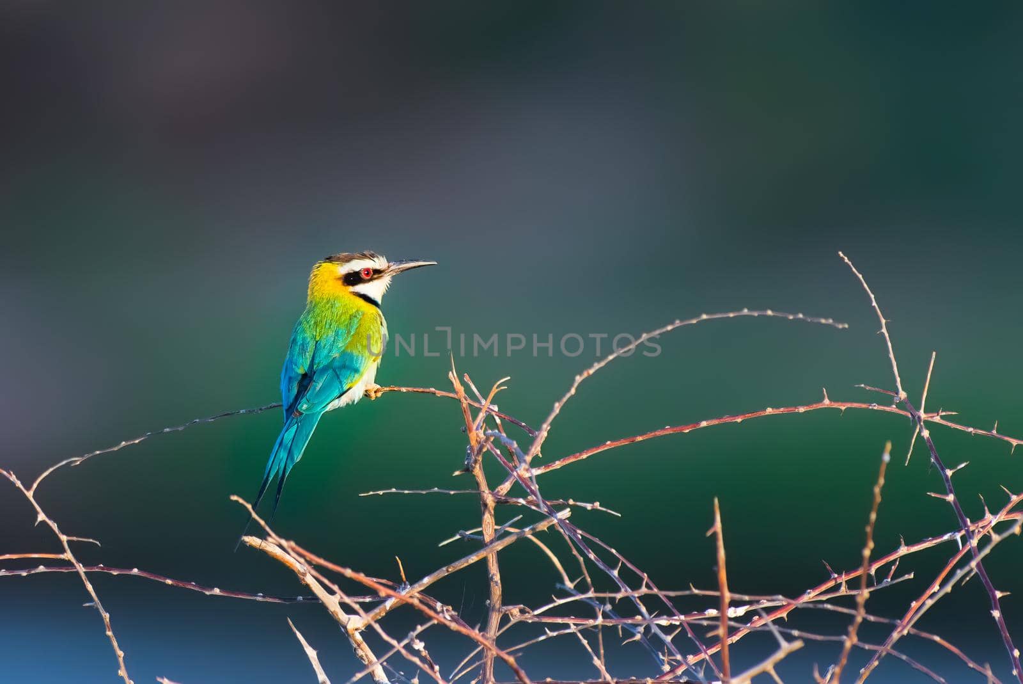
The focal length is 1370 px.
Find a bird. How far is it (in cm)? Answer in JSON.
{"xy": [332, 351], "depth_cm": 80.8}
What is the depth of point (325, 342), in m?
0.813
